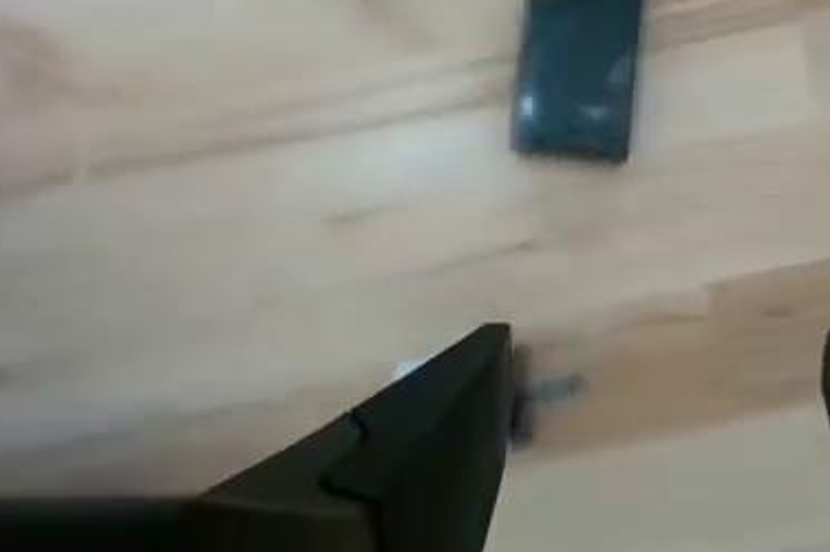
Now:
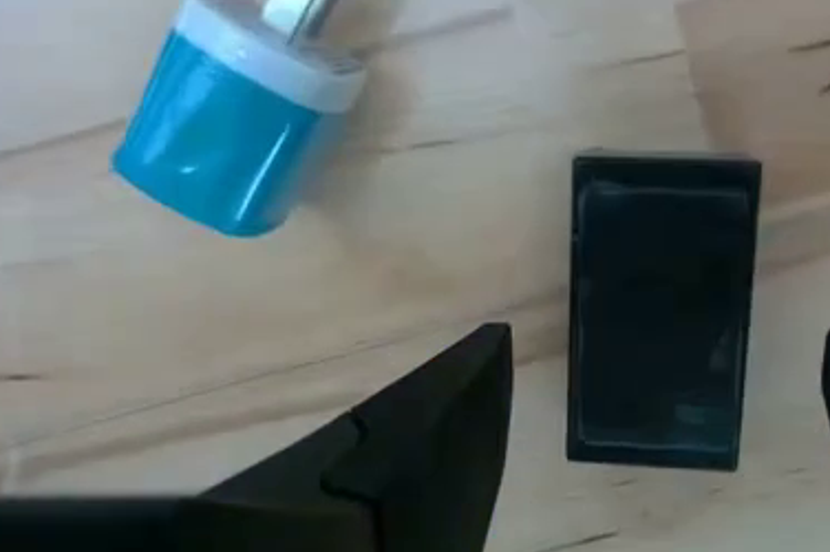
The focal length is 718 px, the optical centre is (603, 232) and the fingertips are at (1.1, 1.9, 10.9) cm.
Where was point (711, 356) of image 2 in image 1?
[611, 72]
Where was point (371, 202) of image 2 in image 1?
out of view
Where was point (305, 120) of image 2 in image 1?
out of view
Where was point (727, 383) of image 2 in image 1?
[619, 92]
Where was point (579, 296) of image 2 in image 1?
[532, 26]
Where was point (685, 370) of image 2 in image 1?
[591, 82]
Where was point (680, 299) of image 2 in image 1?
[592, 31]
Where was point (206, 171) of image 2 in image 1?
out of view
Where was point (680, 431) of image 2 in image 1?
[584, 127]
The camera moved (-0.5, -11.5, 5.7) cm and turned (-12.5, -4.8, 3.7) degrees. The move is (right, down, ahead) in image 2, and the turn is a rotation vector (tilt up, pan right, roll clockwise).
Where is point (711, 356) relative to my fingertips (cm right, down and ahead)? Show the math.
Match in image 1: (611, 72)
Lens distortion: small
Without the rotation = (611, 72) rotated by (12.5, 4.8, -3.7) degrees = (658, -107)
Parallax in y = -107 - 356 = -463 px
Pixels from centre = -107 - 232 = -339 px
Depth = (focal length * move down - pixels from centre * move ahead) / parallax = (718 * (-11.5) - (-339) * 5.7) / (-463) = (-8257 - (-1932.3)) / (-463) = -6324.7 / (-463) = 13.7 cm
Right of the camera = (x - centre x) * depth / focal length = (711 - 603) * 13.7 / 718 = 2.1 cm
Down from the camera = (y - centre y) * depth / focal length = (356 - 232) * 13.7 / 718 = 2.4 cm
Offset = (right, down, depth) - fingertips = (2.1, 2.4, 13.7) - (1.1, 1.9, 10.9) = (1.0, 0.5, 2.8) cm
Is that point where the fingertips would close? no
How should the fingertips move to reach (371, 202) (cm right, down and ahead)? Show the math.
Match in image 1: out of view, so can't triangulate
Estimated depth ≈ 15.1 cm
Right of the camera = (x - centre x) * depth / focal length = (371 - 603) * 15.1 / 718 = -4.9 cm
Down from the camera = (y - centre y) * depth / focal length = (202 - 232) * 15.1 / 718 = -0.6 cm
Offset = (right, down, depth) - fingertips = (-4.9, -0.6, 15.1) - (1.1, 1.9, 10.9) = (-6.0, -2.5, 4.2) cm
Is that point where the fingertips would close? no
